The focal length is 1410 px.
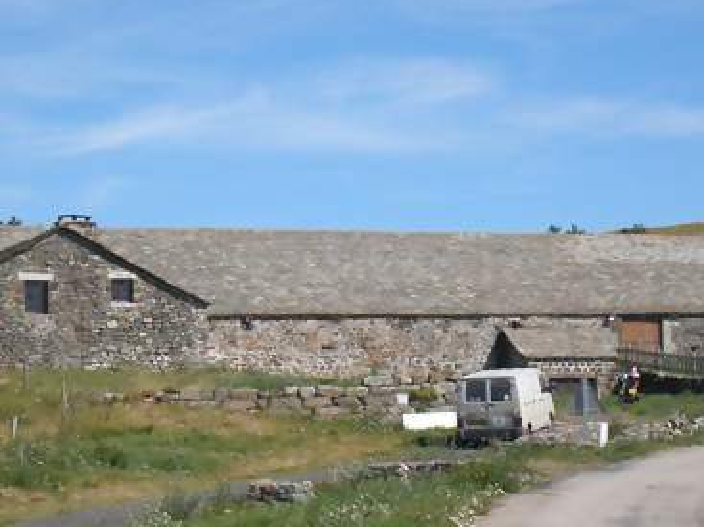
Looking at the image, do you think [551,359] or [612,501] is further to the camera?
[551,359]

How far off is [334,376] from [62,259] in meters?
10.2

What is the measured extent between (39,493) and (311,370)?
24.0 m

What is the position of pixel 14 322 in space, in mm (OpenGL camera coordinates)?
(-11007, -1950, -46379)

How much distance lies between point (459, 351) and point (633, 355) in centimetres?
634

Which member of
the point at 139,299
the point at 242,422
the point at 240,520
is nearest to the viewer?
the point at 240,520

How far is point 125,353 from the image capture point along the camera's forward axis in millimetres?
47584

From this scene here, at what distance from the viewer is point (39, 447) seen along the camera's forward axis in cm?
2837

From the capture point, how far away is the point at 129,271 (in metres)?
47.7

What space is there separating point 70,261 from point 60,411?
13.7 metres

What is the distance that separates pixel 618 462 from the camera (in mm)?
29999

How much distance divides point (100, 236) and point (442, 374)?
15.1 metres

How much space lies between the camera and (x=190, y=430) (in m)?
33.4

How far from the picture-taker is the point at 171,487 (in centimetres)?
2697

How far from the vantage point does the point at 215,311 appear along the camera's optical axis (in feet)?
159

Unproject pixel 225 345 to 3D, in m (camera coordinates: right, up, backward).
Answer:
(-4.35, -2.84, -48.59)

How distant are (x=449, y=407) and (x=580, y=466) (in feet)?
36.6

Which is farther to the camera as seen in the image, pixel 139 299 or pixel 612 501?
pixel 139 299

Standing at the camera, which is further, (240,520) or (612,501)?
(612,501)

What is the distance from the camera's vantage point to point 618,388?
48.7 meters

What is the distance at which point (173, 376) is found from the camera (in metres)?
44.3

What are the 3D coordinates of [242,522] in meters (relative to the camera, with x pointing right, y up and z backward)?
(-1.47, -3.49, -18.94)

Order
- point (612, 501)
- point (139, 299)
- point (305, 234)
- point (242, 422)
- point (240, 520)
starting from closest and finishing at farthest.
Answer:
point (240, 520) < point (612, 501) < point (242, 422) < point (139, 299) < point (305, 234)
